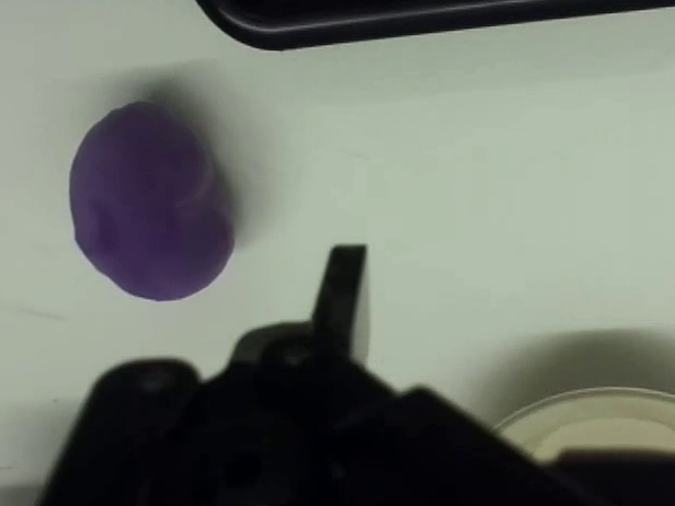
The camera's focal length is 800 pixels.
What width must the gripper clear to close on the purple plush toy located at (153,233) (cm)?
6.2 cm
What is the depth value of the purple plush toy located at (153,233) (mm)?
338 mm
